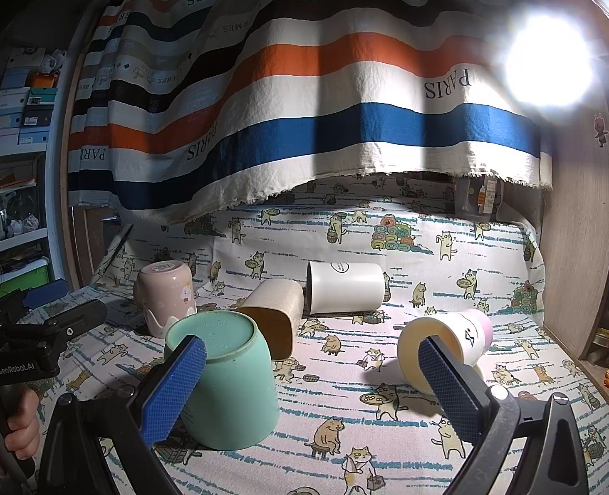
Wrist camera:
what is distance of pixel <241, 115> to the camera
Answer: 34.9cm
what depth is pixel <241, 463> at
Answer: 13.5cm
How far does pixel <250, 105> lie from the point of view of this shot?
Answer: 34.2cm
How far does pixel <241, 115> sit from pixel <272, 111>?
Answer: 5.0cm
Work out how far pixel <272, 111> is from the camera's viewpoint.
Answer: 34.2cm
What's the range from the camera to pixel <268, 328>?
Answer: 26.6cm
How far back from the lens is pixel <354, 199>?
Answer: 52.1cm
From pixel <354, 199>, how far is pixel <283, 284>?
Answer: 27.4cm
